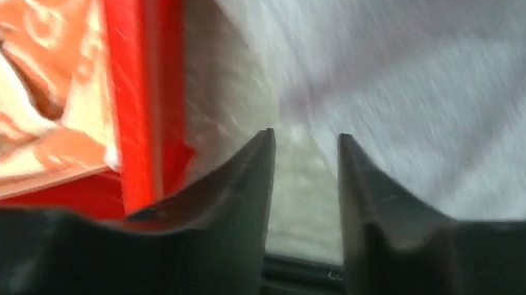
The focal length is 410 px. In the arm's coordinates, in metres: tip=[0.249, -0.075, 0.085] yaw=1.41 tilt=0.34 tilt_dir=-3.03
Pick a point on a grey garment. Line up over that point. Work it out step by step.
Grey garment: at (445, 5)
Going straight down, the gripper lands at: (326, 50)
Offset right in the picture: about 0.056 m
Offset up in the picture: about 0.028 m
Picture right, in the arm's axes = (cos(yaw), sin(yaw)) = (cos(1.41), sin(1.41)) = (0.160, 0.987)
Picture up, in the arm's axes = (-sin(yaw), cos(yaw)) = (-0.987, 0.160)
Move = offset right * picture right + offset up * picture up = 0.056 * (0.160, 0.987) + 0.028 * (-0.987, 0.160) = (-0.019, 0.060) m
Goal = tip + move = (0.249, -0.075) + (-0.019, 0.060) = (0.230, -0.015) m
Length of the move = sqrt((-0.019)^2 + 0.060^2) = 0.063 m
Lined up before the move (within 0.02 m)? 0.063 >= 0.02, so no
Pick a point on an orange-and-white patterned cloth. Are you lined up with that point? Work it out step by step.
Orange-and-white patterned cloth: at (50, 108)
Going straight down, the gripper lands at: (326, 50)
Offset right in the picture: about -0.143 m
Offset up in the picture: about -0.028 m
Picture right, in the arm's axes = (cos(yaw), sin(yaw)) = (cos(1.41), sin(1.41)) = (0.160, 0.987)
Picture up, in the arm's axes = (-sin(yaw), cos(yaw)) = (-0.987, 0.160)
Move = offset right * picture right + offset up * picture up = -0.143 * (0.160, 0.987) + (-0.028) * (-0.987, 0.160) = (0.005, -0.146) m
Goal = tip + move = (0.249, -0.075) + (0.005, -0.146) = (0.254, -0.221) m
Length of the move = sqrt(0.005^2 + (-0.146)^2) = 0.146 m
Lined up (within 0.02 m)? 0.146 >= 0.02, so no
